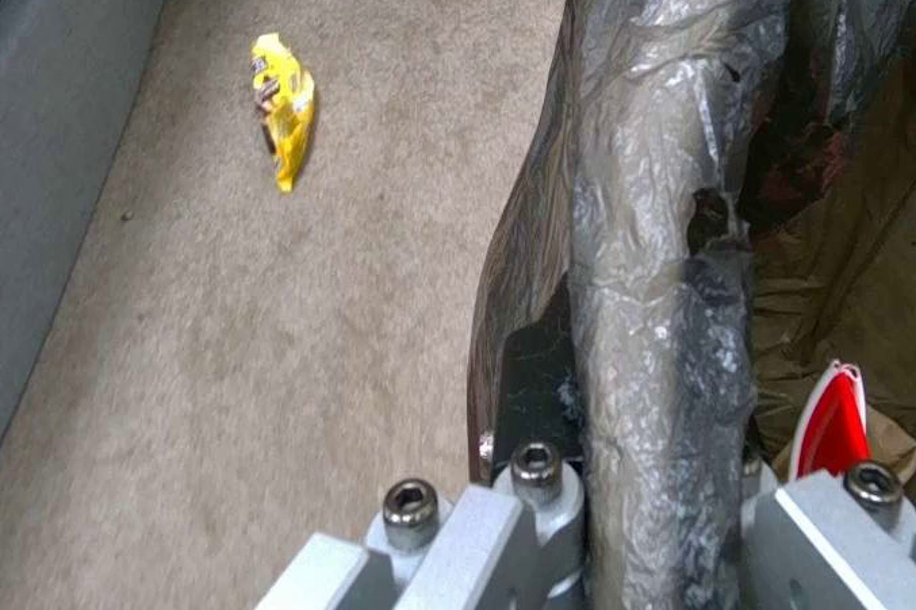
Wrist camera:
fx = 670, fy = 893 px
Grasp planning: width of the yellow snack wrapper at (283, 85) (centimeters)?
The true width of the yellow snack wrapper at (283, 85) is 6.5 centimeters.
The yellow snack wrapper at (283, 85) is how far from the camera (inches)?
Relative to the camera, the yellow snack wrapper at (283, 85) sits at a depth of 31.9 inches.
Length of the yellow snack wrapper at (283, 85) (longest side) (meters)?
Tip to tip, the yellow snack wrapper at (283, 85) measures about 0.176 meters.
